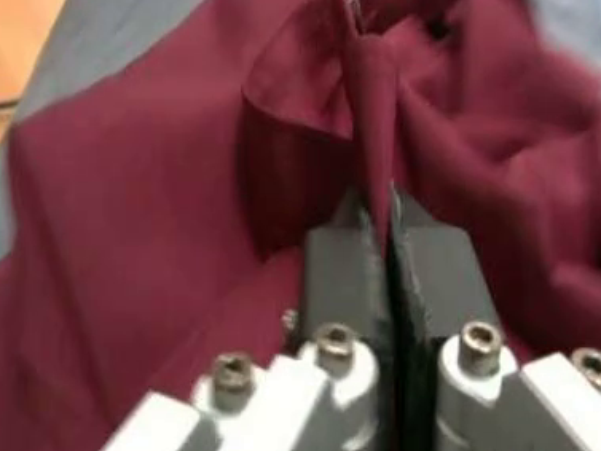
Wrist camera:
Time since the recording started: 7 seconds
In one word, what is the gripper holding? Fabric
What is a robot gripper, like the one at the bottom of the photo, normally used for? It is used for grasping, holding and moving objects.
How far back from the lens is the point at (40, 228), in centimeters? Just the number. 18.7
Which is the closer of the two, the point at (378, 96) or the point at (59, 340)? point at (378, 96)
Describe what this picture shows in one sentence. A robot gripper with dark fingers pinches a fold of dark red fabric that is spread over a grayish surface.
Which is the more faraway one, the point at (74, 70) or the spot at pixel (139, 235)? point at (74, 70)
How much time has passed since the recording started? 7 seconds
